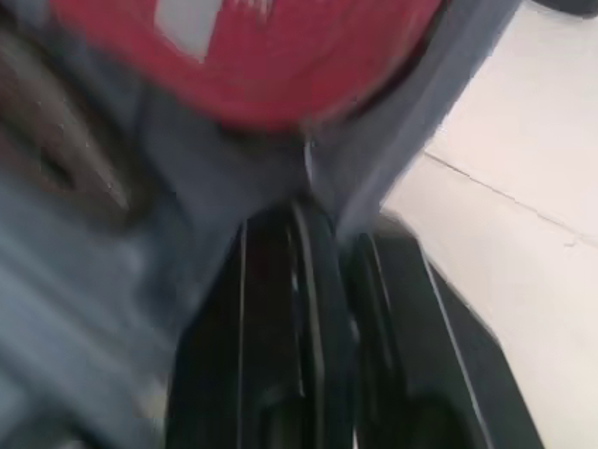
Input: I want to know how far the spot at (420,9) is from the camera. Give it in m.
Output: About 0.063 meters.
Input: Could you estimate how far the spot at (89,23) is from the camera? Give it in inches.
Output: About 2.9 inches.
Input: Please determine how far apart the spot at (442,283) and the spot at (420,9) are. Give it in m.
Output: About 0.032 meters.
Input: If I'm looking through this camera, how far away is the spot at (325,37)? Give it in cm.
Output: About 6.5 centimeters.
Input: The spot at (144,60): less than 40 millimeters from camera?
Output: Nope.
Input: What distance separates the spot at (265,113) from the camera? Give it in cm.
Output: About 7.0 centimeters.
